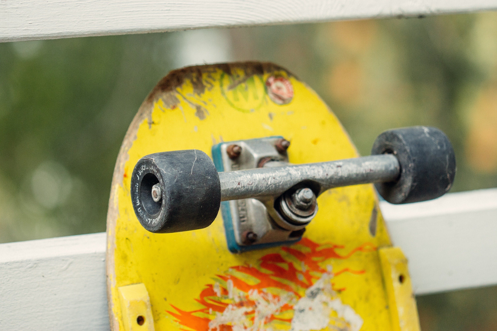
Q: what length is the metal skateboard truck at pixel (x=280, y=183)
A: Approx. 22.3 centimeters.
Q: I'm about to grab the black skateboard wheel at pixel (x=175, y=191). How wide is it?
A: Approx. 4.9 centimeters.
